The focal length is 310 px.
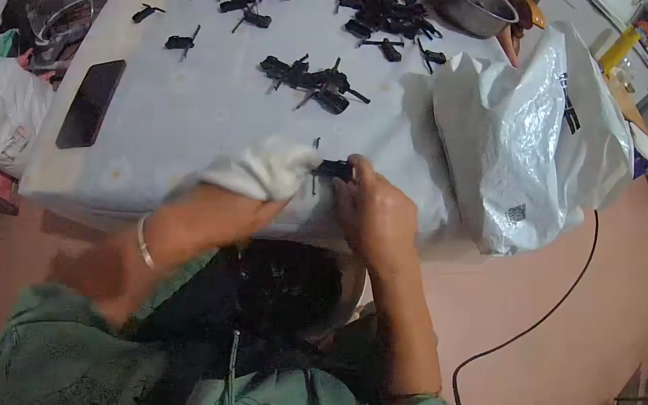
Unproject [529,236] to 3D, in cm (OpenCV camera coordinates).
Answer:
(28.9, 4.4, 35.0)

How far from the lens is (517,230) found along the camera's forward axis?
0.34 m

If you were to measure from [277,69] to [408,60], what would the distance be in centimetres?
23.2

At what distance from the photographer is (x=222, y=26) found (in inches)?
17.05

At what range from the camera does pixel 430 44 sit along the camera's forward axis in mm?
494

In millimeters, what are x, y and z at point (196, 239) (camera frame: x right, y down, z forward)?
(-104, 30, 233)

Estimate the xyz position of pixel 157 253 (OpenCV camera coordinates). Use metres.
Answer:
(-0.138, 0.043, 0.224)

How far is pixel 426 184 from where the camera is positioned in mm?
383

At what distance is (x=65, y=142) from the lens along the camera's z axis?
307 mm

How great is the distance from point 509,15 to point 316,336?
93.2 cm

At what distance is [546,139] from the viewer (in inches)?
12.32

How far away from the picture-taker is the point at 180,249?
22.8 cm

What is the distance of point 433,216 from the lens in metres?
0.38

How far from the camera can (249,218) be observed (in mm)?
251
